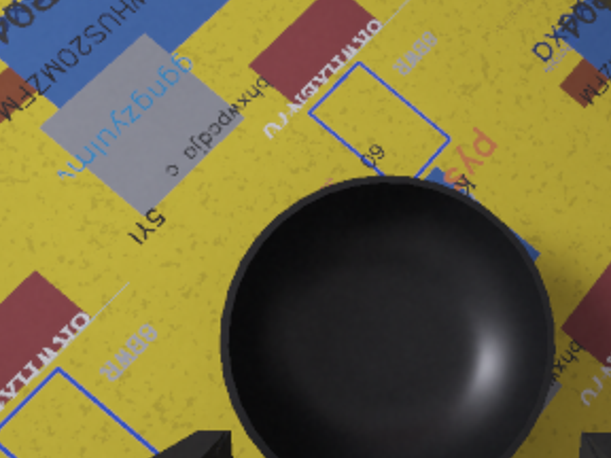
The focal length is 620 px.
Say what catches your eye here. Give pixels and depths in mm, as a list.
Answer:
- bowl [387, 342]: 246 mm

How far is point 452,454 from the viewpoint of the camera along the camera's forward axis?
220 millimetres

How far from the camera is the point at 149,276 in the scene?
261 millimetres

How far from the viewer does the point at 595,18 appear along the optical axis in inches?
11.26

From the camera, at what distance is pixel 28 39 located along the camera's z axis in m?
0.290

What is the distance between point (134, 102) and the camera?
11.08 inches

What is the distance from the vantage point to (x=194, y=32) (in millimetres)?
289

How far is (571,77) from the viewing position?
278 millimetres

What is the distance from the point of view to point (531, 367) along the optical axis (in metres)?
0.219
